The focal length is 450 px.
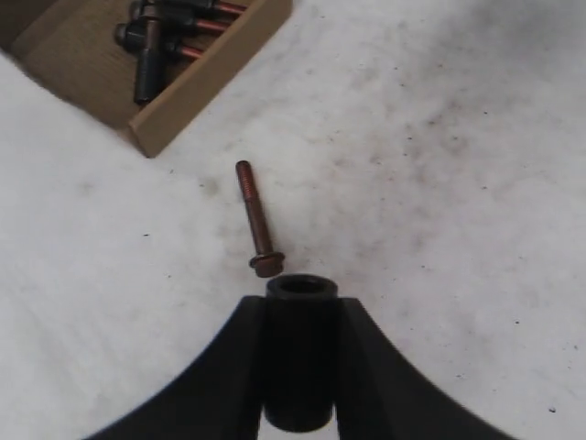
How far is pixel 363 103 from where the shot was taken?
301 millimetres

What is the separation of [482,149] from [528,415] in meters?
0.152

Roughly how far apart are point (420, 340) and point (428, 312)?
0.016 metres

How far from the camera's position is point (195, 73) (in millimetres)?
265

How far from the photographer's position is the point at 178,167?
28.3 cm

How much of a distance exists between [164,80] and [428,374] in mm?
235

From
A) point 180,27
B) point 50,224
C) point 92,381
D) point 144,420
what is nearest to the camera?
point 144,420

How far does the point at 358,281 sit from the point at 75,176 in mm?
184

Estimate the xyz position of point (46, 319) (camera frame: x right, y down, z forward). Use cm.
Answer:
(-13.5, 6.5, 24.9)

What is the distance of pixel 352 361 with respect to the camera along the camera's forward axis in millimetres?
91

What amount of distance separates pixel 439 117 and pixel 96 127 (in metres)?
0.223

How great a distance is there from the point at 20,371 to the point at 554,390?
0.278 m

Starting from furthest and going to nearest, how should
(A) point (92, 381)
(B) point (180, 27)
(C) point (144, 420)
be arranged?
(B) point (180, 27)
(A) point (92, 381)
(C) point (144, 420)

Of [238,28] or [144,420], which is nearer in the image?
[144,420]

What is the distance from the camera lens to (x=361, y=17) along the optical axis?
327mm

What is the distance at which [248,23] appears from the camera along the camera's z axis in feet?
0.926

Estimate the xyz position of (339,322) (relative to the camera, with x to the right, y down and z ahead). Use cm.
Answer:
(1.1, 2.8, 10.6)

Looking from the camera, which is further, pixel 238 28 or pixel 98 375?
pixel 238 28

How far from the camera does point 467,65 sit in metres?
0.312

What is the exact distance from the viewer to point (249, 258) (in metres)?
0.262

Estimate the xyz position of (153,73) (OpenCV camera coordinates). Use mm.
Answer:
(-88, -79, 285)

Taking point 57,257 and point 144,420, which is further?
point 57,257

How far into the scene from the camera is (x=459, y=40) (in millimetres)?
319
